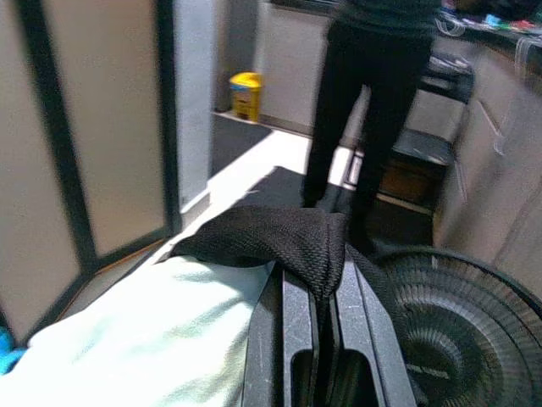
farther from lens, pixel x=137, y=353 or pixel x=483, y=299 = pixel x=483, y=299
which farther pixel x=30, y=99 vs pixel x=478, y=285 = pixel x=30, y=99
